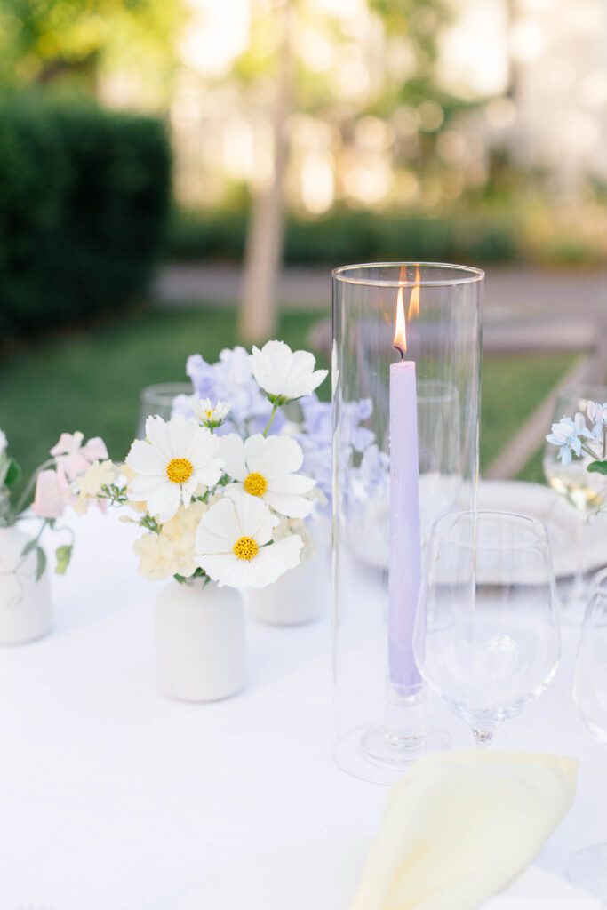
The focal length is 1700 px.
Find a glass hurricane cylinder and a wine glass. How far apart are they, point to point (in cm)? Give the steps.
Glass hurricane cylinder: at (394, 488), depth ~ 110.0 cm
Wine glass: at (487, 616), depth ~ 104.5 cm
Difference across the image ~ 9.5 cm
Depth difference = 110.0 - 104.5 = 5.5 cm
Distance = sqrt(difference across the image**2 + depth difference**2) = sqrt(9.5**2 + 5.5**2) = 11.0 cm
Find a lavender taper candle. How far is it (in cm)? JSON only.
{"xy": [404, 514], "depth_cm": 110.7}
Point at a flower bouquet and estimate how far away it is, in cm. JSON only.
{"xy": [218, 516], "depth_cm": 109.8}
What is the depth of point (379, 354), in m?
1.11
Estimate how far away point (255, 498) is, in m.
1.10
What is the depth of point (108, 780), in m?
1.10
